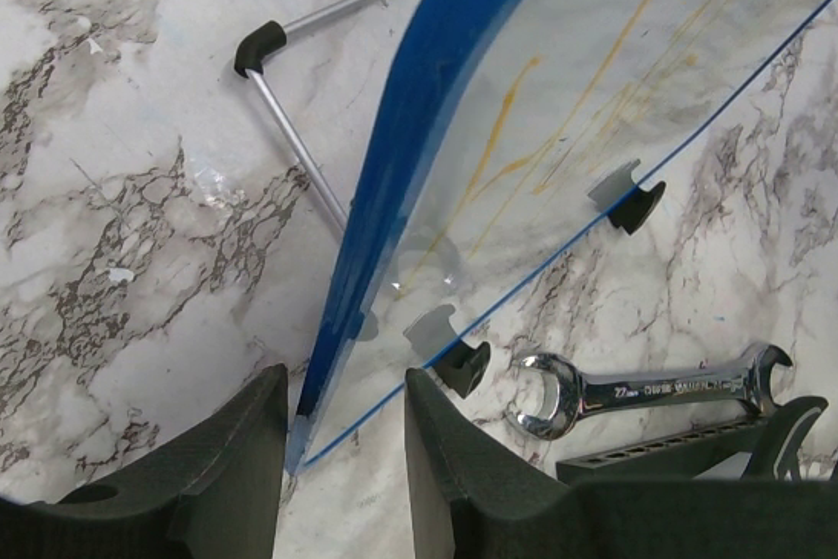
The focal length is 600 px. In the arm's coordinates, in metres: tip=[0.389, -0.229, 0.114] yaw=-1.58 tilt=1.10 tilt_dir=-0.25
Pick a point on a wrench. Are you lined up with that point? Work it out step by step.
Wrench: pixel (576, 397)
Spot straight below the gripper: (252, 393)
Offset right in the picture ~ 0.159 m
Offset up in the picture ~ 0.000 m
Picture right, in the arm's axes = (cos(yaw), sin(yaw)) = (cos(-1.58), sin(-1.58)) = (-0.009, -1.000)
Picture up, in the arm's axes = (-sin(yaw), cos(yaw)) = (1.000, -0.009)
Move = offset right * picture right + offset up * picture up = 0.159 * (-0.009, -1.000) + 0.000 * (1.000, -0.009) = (-0.001, -0.159) m
Target = tip + move = (0.389, -0.229) + (-0.001, -0.159) = (0.388, -0.388) m
Length of the move = sqrt((-0.001)**2 + (-0.159)**2) = 0.159 m
Lined up (within 0.02 m)? 0.159 >= 0.02, so no
